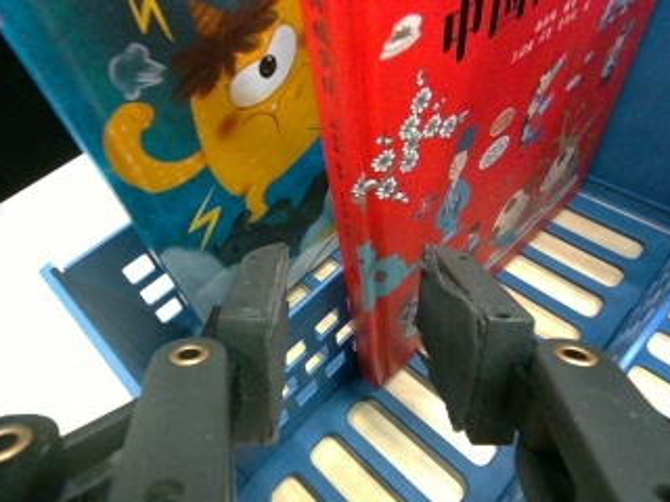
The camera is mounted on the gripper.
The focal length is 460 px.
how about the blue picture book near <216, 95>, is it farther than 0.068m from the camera Yes
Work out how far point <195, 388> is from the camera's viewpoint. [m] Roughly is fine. 0.06m
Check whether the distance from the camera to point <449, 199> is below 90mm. No
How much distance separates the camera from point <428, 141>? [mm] 127mm
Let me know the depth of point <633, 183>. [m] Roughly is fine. 0.26m
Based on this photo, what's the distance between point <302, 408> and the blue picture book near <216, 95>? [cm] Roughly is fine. 13cm
